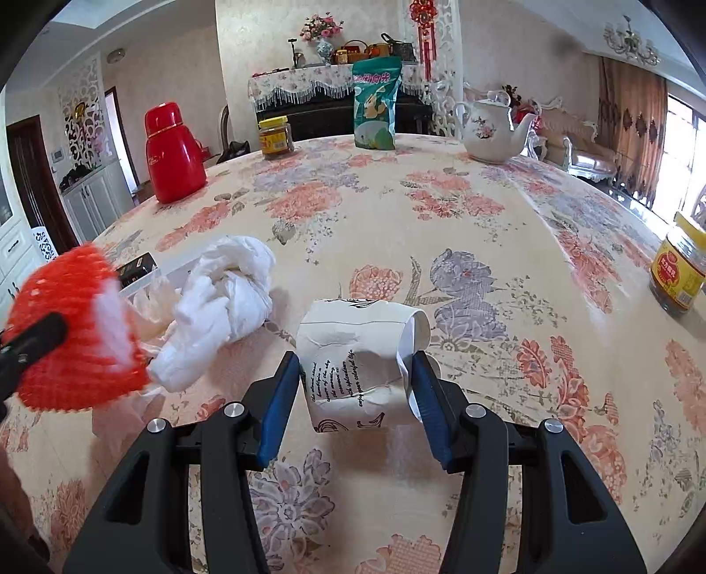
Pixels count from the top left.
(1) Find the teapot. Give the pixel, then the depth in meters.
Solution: <492, 128>, 0.440 m
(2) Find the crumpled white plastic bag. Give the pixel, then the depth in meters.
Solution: <225, 305>, 0.155 m
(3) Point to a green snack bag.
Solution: <375, 106>
